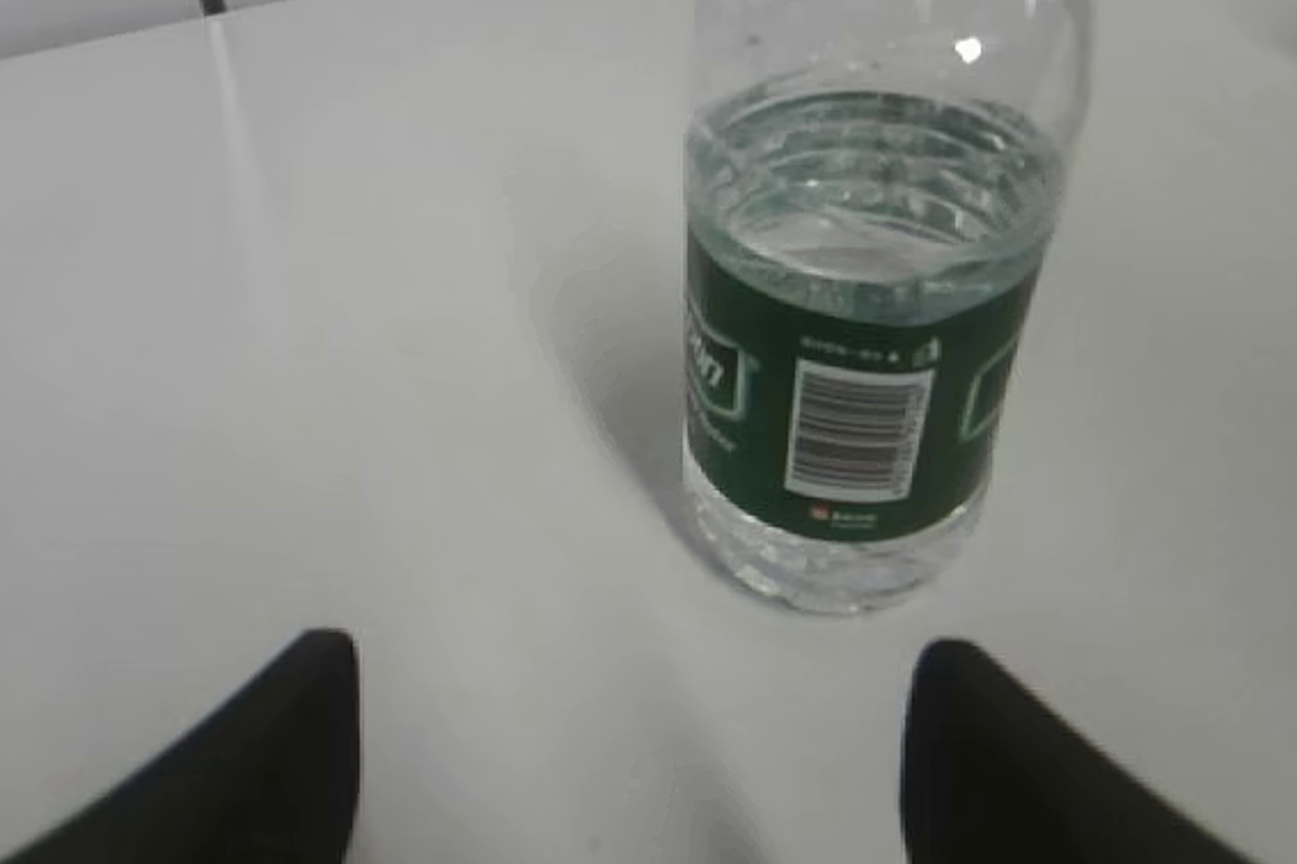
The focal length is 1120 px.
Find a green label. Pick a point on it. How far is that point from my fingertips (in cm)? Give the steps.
Where the fingertips would meet: at (642, 685), depth ≈ 12.0 cm
Green label: at (846, 432), depth ≈ 17.9 cm
Forward = object depth − fingertip depth = 17.9 − 12.0 = 5.9 cm
Right of the fingertips ≈ 3.4 cm
Down from the fingertips ≈ -2.5 cm
Distance = √(forward² + right² + down²) = √(5.9² + 3.4² + (-2.5)²) = 7.3 cm
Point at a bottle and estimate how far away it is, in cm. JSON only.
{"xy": [899, 24], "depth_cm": 40.8}
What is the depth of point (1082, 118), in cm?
35.2
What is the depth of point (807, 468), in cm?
18.7
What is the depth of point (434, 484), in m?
0.250
